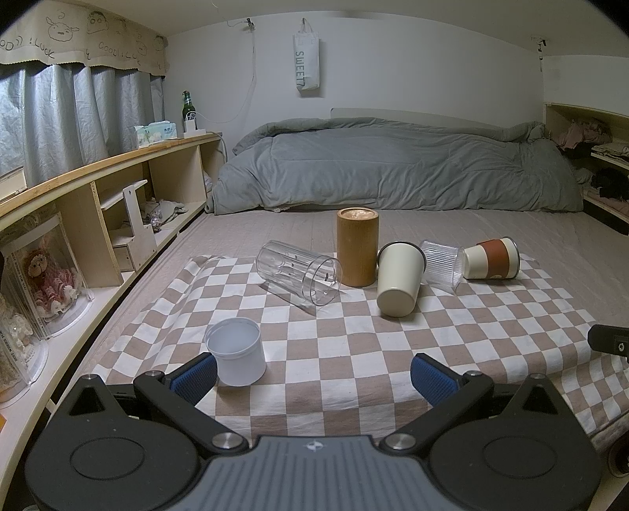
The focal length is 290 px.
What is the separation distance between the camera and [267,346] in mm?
375

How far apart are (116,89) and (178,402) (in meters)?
1.37

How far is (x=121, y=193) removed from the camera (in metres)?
0.57

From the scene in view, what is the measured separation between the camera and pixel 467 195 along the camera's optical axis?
1.09 m

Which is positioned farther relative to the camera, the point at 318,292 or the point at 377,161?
the point at 377,161

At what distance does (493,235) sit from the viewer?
85.8cm

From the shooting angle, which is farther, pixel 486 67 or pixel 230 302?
pixel 486 67

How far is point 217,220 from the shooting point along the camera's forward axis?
39.80 inches

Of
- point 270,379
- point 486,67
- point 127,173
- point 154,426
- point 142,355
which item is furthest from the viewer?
point 486,67

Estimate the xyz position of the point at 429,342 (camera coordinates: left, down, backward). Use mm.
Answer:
(-154, 74, -364)

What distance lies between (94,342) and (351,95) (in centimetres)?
144.4

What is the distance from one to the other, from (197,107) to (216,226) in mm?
786

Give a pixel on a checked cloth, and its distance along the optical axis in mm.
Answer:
(354, 354), 355 mm

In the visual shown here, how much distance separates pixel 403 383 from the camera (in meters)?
0.31

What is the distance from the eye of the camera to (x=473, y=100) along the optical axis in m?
1.19

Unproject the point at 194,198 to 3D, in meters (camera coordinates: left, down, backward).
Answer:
(0.499, -0.373, -1.129)

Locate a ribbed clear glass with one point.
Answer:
[442,261]

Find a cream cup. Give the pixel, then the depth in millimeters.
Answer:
(399, 285), 392 millimeters

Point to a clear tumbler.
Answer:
[299,277]

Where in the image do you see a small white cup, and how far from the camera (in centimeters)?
[236, 352], 29.1 centimeters

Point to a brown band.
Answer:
(491, 260)

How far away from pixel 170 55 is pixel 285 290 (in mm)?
1509

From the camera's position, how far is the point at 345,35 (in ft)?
3.43
